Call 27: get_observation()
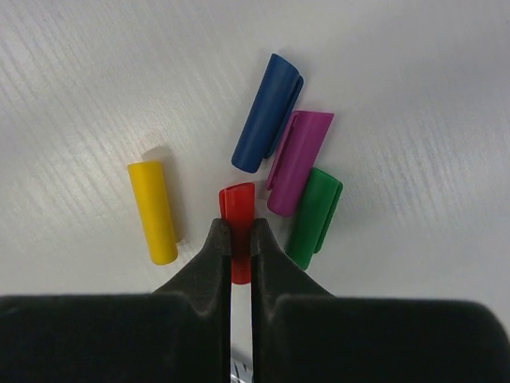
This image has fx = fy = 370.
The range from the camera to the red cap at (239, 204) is 13.8 centimetres.
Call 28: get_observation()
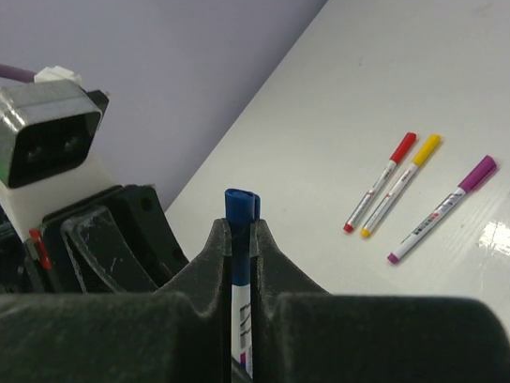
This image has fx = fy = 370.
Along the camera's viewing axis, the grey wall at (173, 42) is 69.7 centimetres out.
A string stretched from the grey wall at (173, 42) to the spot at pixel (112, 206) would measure 59.1 centimetres.
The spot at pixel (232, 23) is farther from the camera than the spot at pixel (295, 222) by 24.1 centimetres.
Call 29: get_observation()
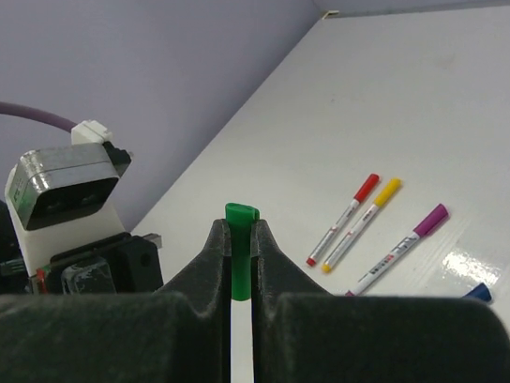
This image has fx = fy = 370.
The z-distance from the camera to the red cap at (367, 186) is 46.4 centimetres.
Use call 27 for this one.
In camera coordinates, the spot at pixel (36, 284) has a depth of 15.9 centimetres.
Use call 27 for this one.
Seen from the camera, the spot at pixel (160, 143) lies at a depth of 14.0 centimetres.
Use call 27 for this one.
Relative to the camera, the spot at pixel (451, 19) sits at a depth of 12.7 centimetres.
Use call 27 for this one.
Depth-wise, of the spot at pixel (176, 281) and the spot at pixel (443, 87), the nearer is the spot at pixel (176, 281).
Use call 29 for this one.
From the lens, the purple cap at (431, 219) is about 38.9 centimetres away.
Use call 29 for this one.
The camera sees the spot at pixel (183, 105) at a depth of 76.6 centimetres.
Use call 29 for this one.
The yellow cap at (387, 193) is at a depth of 44.2 centimetres.
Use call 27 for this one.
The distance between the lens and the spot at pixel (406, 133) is 13.9 centimetres.
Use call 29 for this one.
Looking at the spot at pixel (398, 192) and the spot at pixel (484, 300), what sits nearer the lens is the spot at pixel (484, 300).
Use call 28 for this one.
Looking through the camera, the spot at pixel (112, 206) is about 18.9 centimetres away.
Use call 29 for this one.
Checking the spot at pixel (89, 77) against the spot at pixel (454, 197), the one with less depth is the spot at pixel (454, 197).
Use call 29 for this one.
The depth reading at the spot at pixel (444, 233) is 38.2 centimetres.
